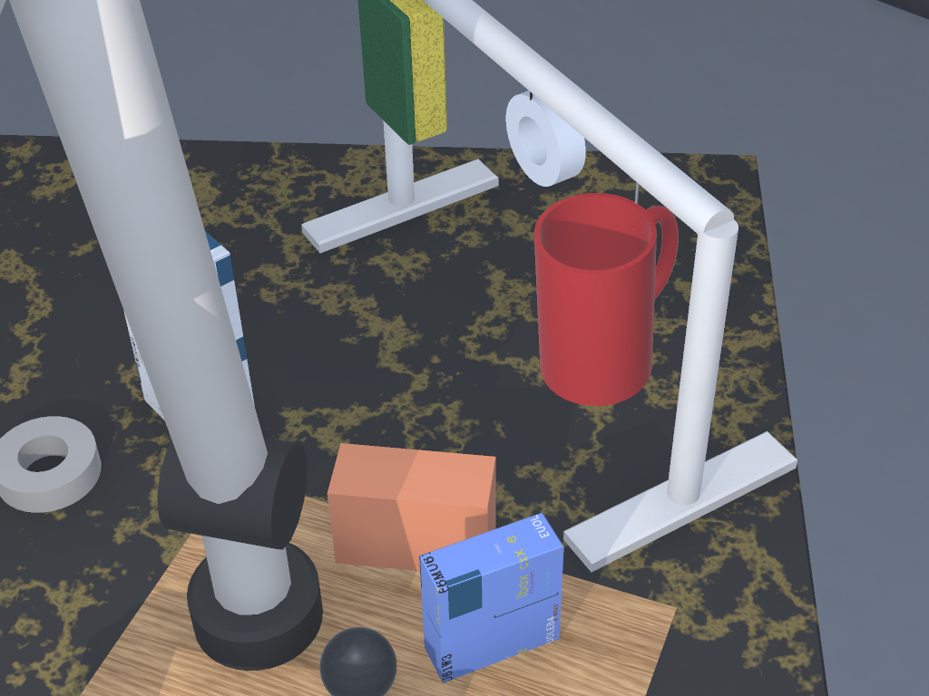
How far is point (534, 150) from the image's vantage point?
92.5 cm

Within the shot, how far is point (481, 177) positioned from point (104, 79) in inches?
25.44

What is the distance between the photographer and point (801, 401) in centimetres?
219.9

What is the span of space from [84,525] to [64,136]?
41.5 centimetres

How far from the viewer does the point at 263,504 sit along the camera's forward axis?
74.0cm

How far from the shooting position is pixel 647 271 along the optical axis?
0.805 m

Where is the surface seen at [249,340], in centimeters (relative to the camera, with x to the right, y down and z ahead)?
(-15.3, -0.5, 103.3)

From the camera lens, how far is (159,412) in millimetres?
976

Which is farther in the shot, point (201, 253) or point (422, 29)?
point (422, 29)

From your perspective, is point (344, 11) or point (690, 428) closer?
point (690, 428)

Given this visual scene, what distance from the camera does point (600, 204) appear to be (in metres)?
0.836

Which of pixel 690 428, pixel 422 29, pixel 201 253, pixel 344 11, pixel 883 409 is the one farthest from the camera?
pixel 344 11

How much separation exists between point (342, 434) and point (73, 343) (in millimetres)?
218

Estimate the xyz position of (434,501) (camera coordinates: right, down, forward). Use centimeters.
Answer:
(-1.8, 8.9, 83.4)

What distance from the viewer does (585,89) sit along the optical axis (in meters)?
2.839

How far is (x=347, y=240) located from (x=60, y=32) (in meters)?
0.607

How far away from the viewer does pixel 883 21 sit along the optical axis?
3.009 m
